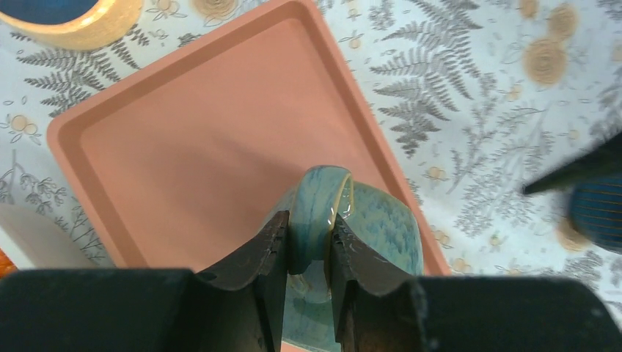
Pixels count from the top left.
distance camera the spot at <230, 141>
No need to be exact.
The camera is 26 centimetres from the spot at <230, 141>.
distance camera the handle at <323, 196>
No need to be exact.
The camera is 13 centimetres from the handle at <323, 196>.
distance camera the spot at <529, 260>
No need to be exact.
The camera is 31 centimetres from the spot at <529, 260>.
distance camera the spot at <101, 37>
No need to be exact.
The camera is 25 centimetres from the spot at <101, 37>.
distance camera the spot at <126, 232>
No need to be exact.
The camera is 25 centimetres from the spot at <126, 232>.
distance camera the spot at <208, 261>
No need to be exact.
The camera is 26 centimetres from the spot at <208, 261>.
